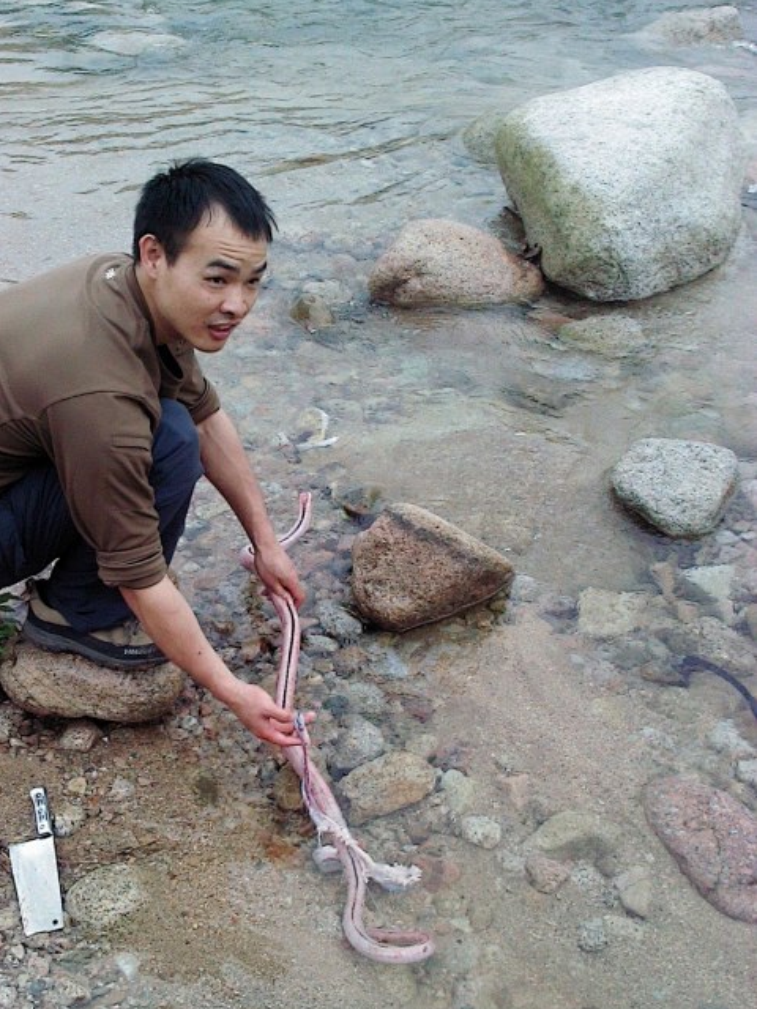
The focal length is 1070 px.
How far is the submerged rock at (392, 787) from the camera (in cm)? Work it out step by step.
Opposite edges: (343, 802), (432, 766)
True span ≈ 27.5 cm
Apparent span = √((432 - 343)² + (802 - 766)²) = 96 px
Depth = focal length × true span / apparent span = 1070 × 27.5 / 96 = 306.5 cm
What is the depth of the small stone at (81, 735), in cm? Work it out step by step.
Opposite edges: (59, 737), (100, 737)
True span ≈ 12.2 cm
Apparent span = 100 - 59 = 41 px
Depth = focal length × true span / apparent span = 1070 × 12.2 / 41 = 318.4 cm
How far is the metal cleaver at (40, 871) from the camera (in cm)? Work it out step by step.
Opposite edges: (32, 789), (52, 933)
True span ≈ 37.3 cm
Apparent span = √((52 - 32)² + (933 - 789)²) = 145 px
Depth = focal length × true span / apparent span = 1070 × 37.3 / 145 = 275.2 cm
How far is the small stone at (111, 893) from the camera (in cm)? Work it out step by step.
Opposite edges: (66, 915), (140, 878)
True span ≈ 21.4 cm
Apparent span = √((140 - 66)² + (915 - 878)²) = 83 px
Depth = focal length × true span / apparent span = 1070 × 21.4 / 83 = 275.9 cm
